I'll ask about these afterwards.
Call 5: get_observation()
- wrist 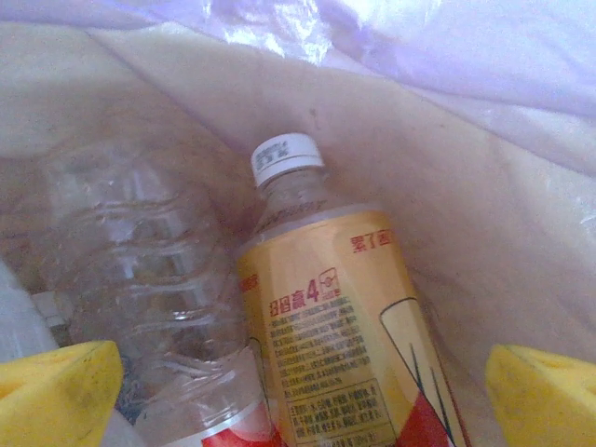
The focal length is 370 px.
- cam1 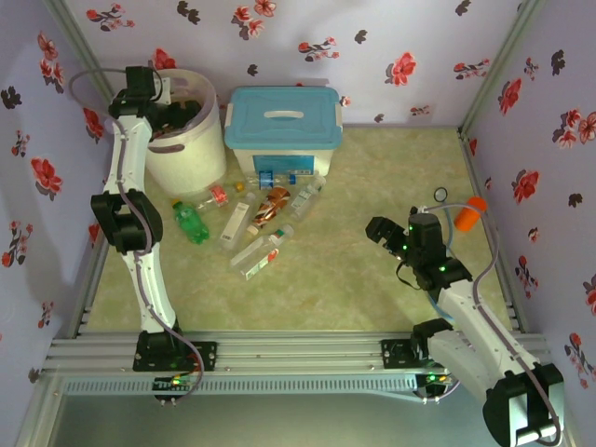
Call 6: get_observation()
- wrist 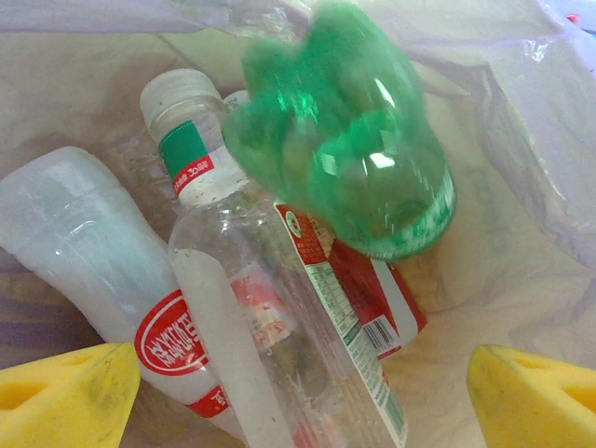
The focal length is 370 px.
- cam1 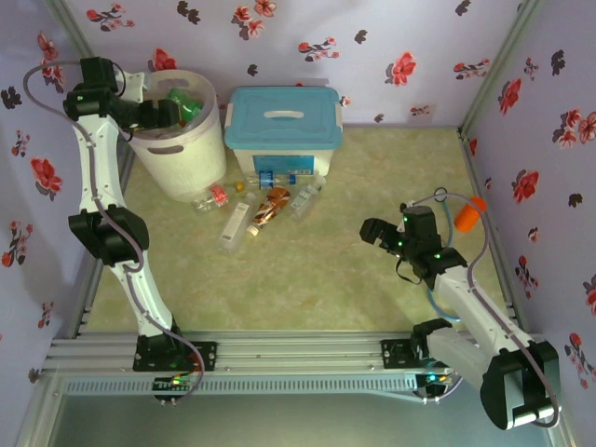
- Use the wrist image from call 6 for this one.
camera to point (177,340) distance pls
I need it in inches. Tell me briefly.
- Maybe 6.4 inches.
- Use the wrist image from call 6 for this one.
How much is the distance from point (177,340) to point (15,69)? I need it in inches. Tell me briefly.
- About 5.0 inches apart.
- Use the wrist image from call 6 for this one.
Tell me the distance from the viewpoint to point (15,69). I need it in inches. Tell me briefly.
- Roughly 5.6 inches from the viewpoint.
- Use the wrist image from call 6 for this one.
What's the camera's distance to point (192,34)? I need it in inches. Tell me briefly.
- 7.4 inches.
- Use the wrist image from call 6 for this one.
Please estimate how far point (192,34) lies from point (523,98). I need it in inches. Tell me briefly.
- Roughly 6.2 inches in a straight line.
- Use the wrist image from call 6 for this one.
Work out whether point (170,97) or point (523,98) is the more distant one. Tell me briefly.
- That's point (170,97).
